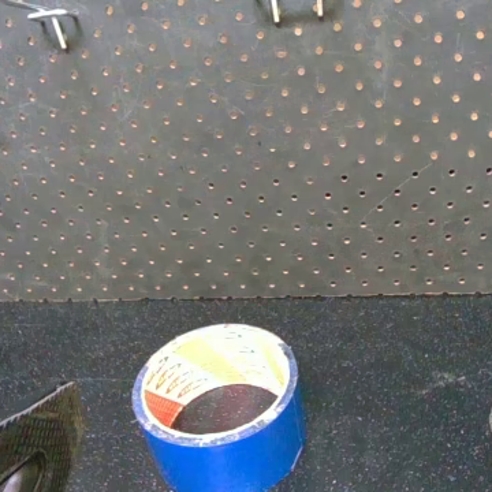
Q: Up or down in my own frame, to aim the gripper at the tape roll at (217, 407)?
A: Down.
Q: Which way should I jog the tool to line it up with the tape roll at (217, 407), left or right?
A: Left.
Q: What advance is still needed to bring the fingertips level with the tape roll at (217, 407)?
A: About 132 millimetres.
